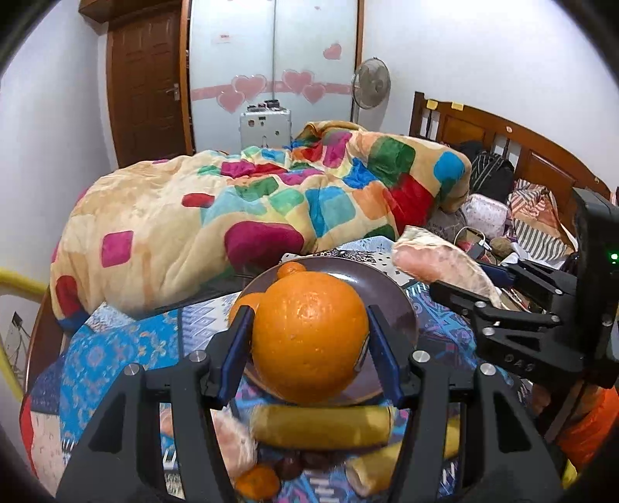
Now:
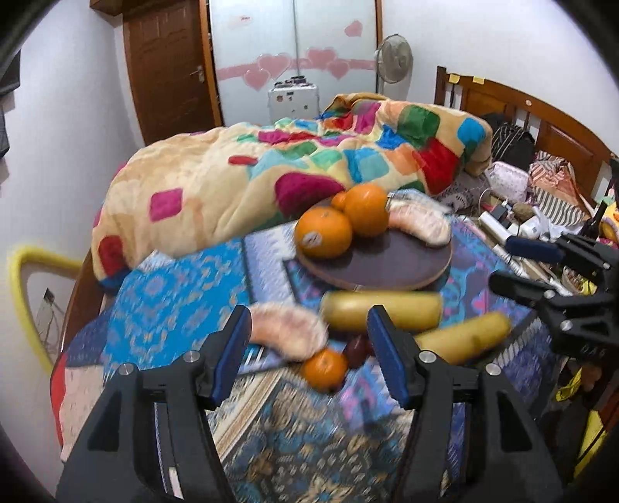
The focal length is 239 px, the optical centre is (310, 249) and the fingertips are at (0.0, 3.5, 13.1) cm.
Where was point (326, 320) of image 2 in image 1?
[256, 439]
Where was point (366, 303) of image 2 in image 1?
[301, 420]
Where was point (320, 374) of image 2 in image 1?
[250, 490]
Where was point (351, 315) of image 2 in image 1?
[284, 433]
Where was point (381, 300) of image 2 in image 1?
[320, 419]
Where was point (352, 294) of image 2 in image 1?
[286, 409]
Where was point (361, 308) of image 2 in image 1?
[295, 426]
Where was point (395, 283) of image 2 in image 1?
[338, 398]
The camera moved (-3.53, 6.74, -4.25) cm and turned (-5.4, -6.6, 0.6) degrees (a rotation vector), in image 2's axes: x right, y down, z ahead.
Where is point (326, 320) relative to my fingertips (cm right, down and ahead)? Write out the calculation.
In image 1: (256, 439)
Lens distortion: too large to triangulate
Depth by eye ≈ 19.2 cm
Right of the camera ≈ 1.4 cm
Down from the camera ≈ 5.9 cm
Offset = (right, down, depth) - fingertips = (1.4, 5.9, 19.2) - (0.0, 3.5, 13.1) = (1.4, 2.4, 6.1) cm
Between the fingers? no
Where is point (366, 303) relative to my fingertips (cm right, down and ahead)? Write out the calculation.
In image 1: (301, 420)
Lens distortion: too large to triangulate
Depth by eye ≈ 19.2 cm
Right of the camera ≈ 4.7 cm
Down from the camera ≈ 4.5 cm
Offset = (right, down, depth) - fingertips = (4.7, 4.5, 19.2) - (0.0, 3.5, 13.1) = (4.7, 1.0, 6.1) cm
Between the fingers? no
